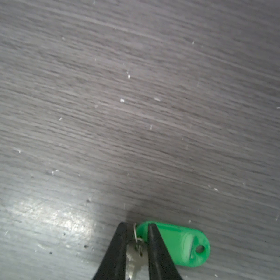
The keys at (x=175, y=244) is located 0.027 metres from the end effector's fingertips.
